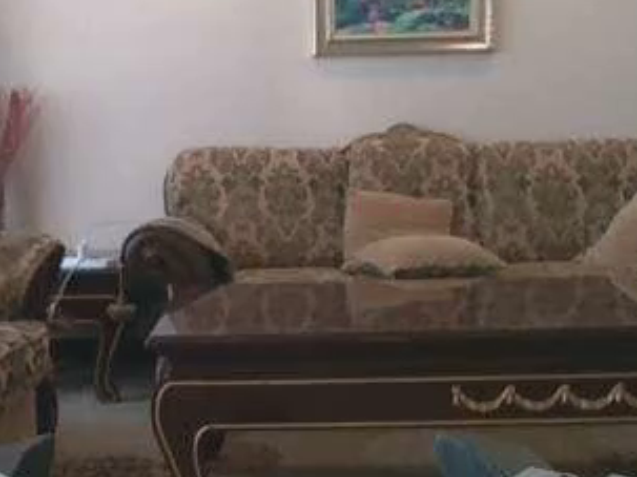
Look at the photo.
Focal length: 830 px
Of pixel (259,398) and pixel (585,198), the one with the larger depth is pixel (585,198).
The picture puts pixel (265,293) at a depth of 2.28 m.
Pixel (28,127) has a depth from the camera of 3.69 m.
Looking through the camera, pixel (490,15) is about 3.86 m away.
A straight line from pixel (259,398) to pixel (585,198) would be 2.30 m long.
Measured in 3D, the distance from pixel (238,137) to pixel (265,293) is 1.68 m.
